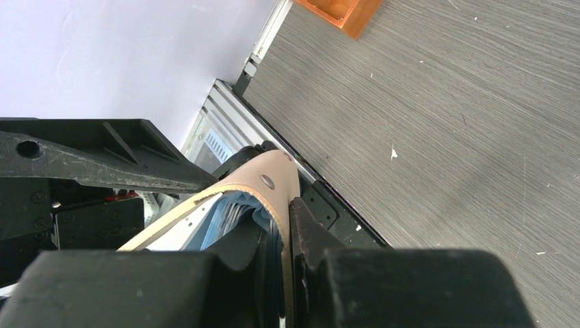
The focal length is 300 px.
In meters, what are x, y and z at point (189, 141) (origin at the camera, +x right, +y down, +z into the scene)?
(-0.232, -0.064, 0.711)

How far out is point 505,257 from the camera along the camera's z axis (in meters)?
0.33

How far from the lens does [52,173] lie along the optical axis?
0.13 metres

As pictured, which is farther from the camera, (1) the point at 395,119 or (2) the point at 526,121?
(1) the point at 395,119

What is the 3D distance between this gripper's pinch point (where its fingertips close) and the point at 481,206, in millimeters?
303

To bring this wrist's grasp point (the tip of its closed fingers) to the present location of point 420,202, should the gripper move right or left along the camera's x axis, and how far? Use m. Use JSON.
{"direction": "right", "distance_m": 0.179}

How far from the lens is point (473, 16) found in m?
0.35

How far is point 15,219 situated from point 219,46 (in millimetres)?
541

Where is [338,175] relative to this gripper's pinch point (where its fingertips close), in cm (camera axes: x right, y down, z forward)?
(8.5, -0.5, 31.2)

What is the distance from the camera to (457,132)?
361 millimetres

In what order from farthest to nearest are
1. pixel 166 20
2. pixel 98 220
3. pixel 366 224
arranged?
pixel 166 20 → pixel 366 224 → pixel 98 220

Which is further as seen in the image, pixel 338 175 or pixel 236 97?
pixel 236 97

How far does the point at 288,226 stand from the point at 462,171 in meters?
0.33

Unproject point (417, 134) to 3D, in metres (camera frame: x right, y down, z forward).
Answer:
(0.174, -0.043, 0.391)

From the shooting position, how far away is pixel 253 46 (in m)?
0.66

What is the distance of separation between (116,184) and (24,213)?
0.06m

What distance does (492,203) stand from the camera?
13.23 inches

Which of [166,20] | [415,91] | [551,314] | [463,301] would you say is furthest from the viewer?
[166,20]

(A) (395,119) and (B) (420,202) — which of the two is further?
(A) (395,119)

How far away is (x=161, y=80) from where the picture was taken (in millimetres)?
583

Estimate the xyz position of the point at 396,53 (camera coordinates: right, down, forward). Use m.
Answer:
(0.154, -0.160, 0.412)

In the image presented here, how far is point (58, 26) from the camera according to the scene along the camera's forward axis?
1.413 ft

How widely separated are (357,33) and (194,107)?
0.40m

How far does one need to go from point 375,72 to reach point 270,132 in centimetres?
21.5

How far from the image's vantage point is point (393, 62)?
16.32 inches

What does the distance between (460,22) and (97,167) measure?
420 mm

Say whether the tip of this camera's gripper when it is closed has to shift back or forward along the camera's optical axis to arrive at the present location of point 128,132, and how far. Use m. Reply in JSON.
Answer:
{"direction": "forward", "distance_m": 0.024}
